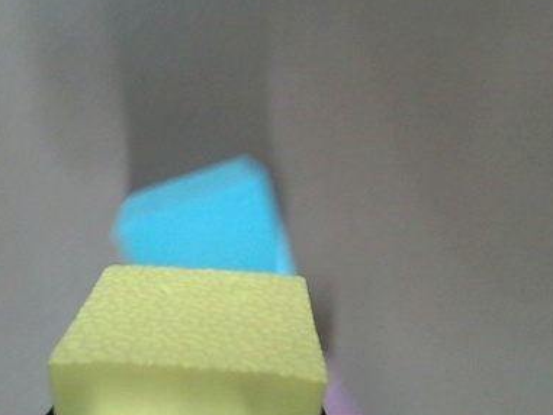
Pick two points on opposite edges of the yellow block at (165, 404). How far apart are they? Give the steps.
Actual span ≈ 5.8 cm
Endpoints: (55, 404), (321, 404)
Span in pixels = 321 - 55 = 266 px
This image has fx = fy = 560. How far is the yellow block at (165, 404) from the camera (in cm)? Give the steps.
Distance from the camera = focal length * actual span / span in pixels = 560 * 5.8 / 266 = 12.2 cm
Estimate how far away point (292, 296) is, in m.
0.158
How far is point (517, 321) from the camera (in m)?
0.306
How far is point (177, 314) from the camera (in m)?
0.143
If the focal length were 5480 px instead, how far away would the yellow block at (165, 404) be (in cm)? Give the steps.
Distance from the camera = focal length * actual span / span in pixels = 5480 * 5.8 / 266 = 119.5 cm
